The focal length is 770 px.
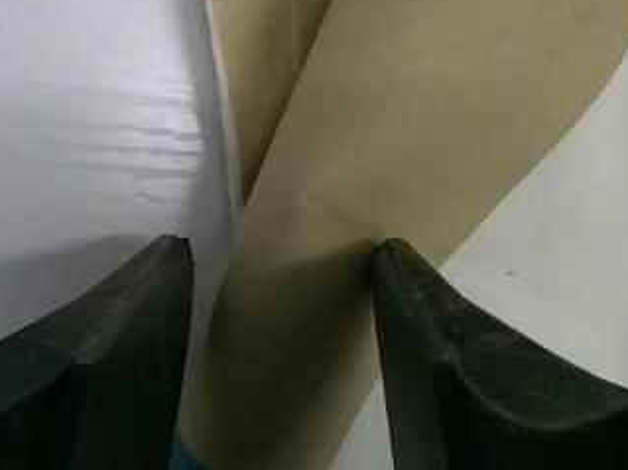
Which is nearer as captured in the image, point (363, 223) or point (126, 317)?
point (126, 317)

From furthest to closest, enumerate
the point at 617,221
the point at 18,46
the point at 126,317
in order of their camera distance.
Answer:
the point at 617,221 → the point at 18,46 → the point at 126,317

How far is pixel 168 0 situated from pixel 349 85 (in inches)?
1.64

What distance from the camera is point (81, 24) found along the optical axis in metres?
0.143

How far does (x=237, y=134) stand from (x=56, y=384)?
81 mm

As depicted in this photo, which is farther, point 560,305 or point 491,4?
point 560,305

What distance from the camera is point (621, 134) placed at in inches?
7.37

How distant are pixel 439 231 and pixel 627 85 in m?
0.070

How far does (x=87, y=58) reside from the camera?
144 mm

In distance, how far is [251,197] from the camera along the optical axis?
0.147 meters

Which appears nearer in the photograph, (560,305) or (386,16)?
(386,16)

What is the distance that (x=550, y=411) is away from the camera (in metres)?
0.069

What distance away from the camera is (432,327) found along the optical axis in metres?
0.100

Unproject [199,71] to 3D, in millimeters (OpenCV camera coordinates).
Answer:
(-23, -33, 154)

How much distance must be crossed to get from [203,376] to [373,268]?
0.039 metres

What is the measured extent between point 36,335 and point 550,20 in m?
0.110

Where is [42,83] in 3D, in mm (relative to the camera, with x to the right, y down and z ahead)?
(-50, -28, 141)

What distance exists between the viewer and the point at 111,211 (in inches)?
5.82

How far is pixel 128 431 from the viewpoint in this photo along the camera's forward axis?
4.34 inches

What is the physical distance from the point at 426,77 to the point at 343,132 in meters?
0.019

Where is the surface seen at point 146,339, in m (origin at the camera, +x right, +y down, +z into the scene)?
(-0.025, 0.016, 0.118)

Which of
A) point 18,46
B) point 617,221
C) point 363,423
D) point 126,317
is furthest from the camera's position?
point 617,221

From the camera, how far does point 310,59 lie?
147mm
